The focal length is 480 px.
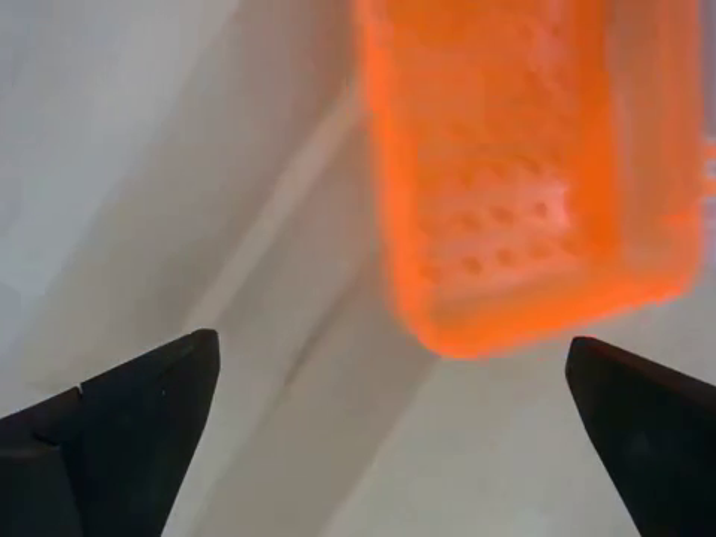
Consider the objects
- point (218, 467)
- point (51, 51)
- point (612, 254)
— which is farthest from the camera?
point (612, 254)

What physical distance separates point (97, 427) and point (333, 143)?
0.14 m

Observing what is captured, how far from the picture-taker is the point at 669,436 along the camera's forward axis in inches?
3.04

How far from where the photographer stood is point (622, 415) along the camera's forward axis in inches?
3.45

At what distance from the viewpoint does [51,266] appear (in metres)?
0.17

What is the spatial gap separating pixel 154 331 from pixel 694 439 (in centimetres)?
16.6

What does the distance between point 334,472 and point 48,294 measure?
0.13m

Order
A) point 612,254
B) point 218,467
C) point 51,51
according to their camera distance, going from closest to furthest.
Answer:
point 51,51 < point 218,467 < point 612,254

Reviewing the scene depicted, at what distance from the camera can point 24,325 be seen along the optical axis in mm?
170

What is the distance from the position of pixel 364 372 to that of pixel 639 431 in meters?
0.12

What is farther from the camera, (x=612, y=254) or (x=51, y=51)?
(x=612, y=254)

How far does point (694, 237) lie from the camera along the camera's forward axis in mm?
217

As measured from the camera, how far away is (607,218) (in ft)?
0.67

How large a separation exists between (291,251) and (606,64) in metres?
0.15

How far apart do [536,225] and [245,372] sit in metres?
0.13

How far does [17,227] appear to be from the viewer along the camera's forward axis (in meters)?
0.17

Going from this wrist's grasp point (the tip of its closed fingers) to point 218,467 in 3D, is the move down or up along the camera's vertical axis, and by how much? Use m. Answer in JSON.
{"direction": "down", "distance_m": 0.059}

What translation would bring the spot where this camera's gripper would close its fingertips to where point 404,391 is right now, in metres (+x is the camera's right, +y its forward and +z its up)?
(0.011, 0.093, -0.031)

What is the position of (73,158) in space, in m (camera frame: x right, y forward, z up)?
(-0.101, 0.168, 0.039)

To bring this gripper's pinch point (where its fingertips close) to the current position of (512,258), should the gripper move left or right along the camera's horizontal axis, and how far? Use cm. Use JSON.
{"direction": "right", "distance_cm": 5.5}

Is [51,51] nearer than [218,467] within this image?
Yes

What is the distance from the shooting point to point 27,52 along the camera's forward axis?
0.532ft

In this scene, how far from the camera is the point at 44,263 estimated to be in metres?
0.17

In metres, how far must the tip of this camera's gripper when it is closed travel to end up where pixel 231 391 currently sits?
0.10

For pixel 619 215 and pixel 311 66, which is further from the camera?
pixel 619 215

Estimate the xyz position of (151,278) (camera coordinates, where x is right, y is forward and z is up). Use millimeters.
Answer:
(-77, 178, -4)

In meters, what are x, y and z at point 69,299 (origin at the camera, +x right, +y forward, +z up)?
(-0.105, 0.172, -0.011)
